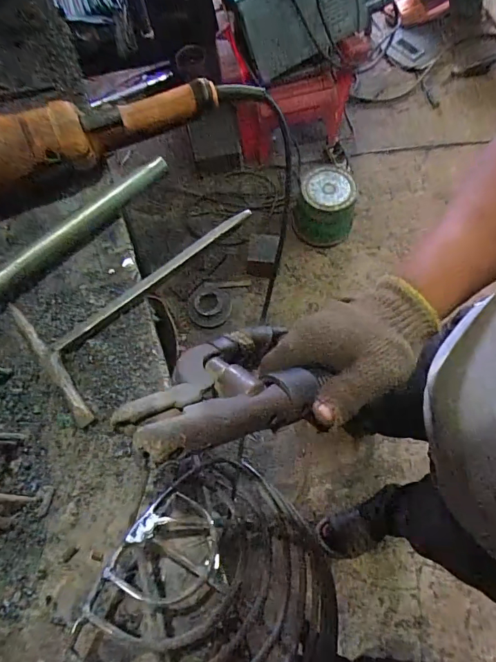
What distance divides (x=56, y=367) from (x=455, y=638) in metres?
1.192

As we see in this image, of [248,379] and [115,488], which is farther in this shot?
[115,488]

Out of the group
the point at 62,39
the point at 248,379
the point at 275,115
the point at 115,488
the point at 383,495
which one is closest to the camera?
the point at 248,379

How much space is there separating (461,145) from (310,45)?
70.7 cm

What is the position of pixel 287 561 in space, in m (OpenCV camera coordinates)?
(0.028, 0.163, 0.297)

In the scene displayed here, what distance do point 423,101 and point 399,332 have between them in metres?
1.746

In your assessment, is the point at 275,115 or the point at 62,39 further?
the point at 275,115

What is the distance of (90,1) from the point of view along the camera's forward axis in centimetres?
115.3

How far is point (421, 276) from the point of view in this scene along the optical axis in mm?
1428

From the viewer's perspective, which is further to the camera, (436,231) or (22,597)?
(436,231)

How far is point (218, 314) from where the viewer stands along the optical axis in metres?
1.263

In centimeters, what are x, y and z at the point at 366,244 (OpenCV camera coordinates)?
(39.7, -29.0, 140.9)

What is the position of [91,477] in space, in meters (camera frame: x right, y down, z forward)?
(-0.118, 0.110, 0.317)

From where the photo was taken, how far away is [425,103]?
1644 mm

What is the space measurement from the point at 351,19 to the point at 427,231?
0.730 meters

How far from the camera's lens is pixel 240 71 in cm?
127.6

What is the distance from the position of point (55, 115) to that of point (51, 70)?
14.2 centimetres

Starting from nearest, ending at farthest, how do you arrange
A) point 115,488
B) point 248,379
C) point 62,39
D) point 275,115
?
point 248,379, point 115,488, point 62,39, point 275,115

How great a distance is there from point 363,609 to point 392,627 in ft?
0.256

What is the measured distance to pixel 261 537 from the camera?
0.946 ft

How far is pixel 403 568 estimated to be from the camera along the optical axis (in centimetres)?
107.6

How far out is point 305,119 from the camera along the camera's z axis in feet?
4.742

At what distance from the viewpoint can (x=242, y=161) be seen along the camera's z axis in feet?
4.909
